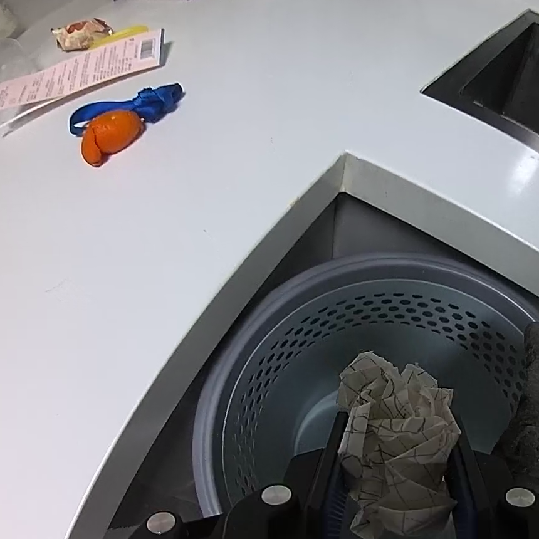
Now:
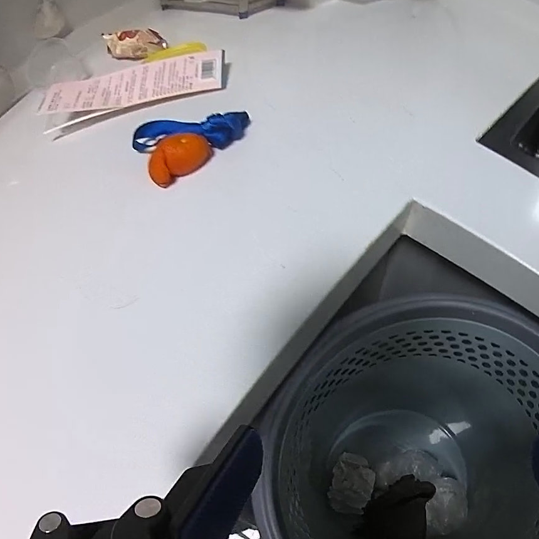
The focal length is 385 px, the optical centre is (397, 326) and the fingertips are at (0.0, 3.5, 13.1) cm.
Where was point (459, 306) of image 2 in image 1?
[408, 264]
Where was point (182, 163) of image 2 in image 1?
[112, 140]
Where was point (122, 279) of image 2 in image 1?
[54, 262]
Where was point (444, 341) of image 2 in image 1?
[398, 306]
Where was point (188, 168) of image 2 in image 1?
[120, 145]
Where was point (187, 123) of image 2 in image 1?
[120, 102]
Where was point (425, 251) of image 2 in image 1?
[369, 209]
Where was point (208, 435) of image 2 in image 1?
[127, 414]
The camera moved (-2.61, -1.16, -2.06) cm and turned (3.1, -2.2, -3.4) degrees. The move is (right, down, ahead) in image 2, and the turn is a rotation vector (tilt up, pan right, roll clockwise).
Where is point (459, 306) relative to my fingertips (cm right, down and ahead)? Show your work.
Match in image 1: (408, 264)
Lens distortion: small
Without the rotation = (408, 264) rotated by (-3.1, 2.2, 3.4) degrees = (426, 286)
Shift in x = 426 - 459 = -33 px
Pixels from centre = 426 - 397 = 29 px
Depth = (focal length * move right - pixels from centre * move ahead) / shift = (385 * (-2.61) - 29 * (-2.06)) / (-33) = (-1004.85 - (-59.74)) / (-33) = -945.11 / (-33) = 28.6 cm
Right of the camera = (x - centre x) * depth / focal length = (459 - 397) * 28.6 / 385 = 4.6 cm
Down from the camera = (y - centre y) * depth / focal length = (306 - 326) * 28.6 / 385 = -1.5 cm
Offset = (right, down, depth) - fingertips = (4.6, -1.5, 28.6) - (0.0, 3.5, 13.1) = (4.6, -5.0, 15.5) cm
Between the fingers? no
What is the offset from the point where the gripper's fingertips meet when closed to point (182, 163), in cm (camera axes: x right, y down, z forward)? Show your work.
Match in image 1: (112, 140)
Lens distortion: too large to triangulate
Depth by eye: about 20.5 cm
Right of the camera: about -14.0 cm
Down from the camera: about -10.6 cm
Offset = (right, down, depth) - fingertips = (-14.0, -10.6, 20.5) - (0.0, 3.5, 13.1) = (-14.0, -14.1, 7.4) cm
Between the fingers? no
